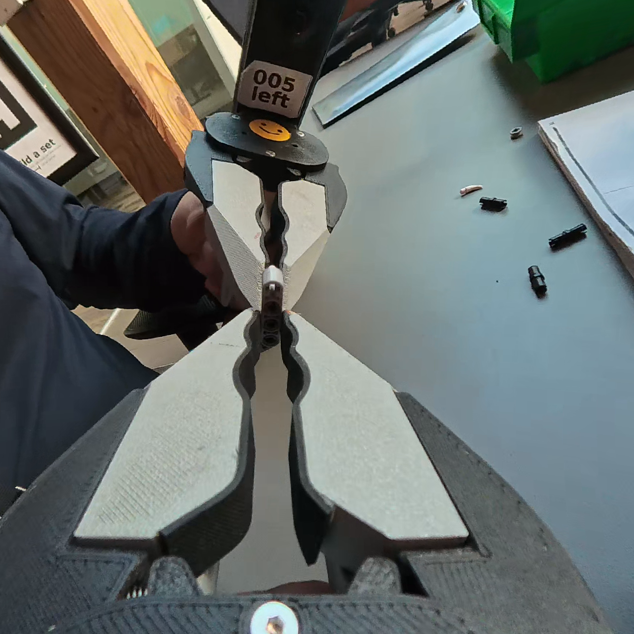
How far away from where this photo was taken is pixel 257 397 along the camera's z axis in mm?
237

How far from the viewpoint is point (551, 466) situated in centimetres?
15.0

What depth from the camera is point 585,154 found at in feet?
0.844

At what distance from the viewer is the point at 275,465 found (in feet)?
0.644

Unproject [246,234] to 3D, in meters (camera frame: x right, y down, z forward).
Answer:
(-0.033, -0.036, 0.179)

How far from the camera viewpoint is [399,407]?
3.65 inches

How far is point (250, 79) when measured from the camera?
24.1 cm

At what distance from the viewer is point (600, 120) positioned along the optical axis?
27.4cm

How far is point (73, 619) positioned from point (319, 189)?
0.214 meters

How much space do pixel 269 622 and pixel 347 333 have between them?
200mm

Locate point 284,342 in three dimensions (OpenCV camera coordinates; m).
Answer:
(-0.012, 0.009, 0.129)

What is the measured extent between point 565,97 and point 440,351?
0.240 metres

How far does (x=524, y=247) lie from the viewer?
23.5 cm

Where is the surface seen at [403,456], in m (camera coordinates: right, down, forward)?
(0.016, 0.028, 0.079)

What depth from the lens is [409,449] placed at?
8.1cm
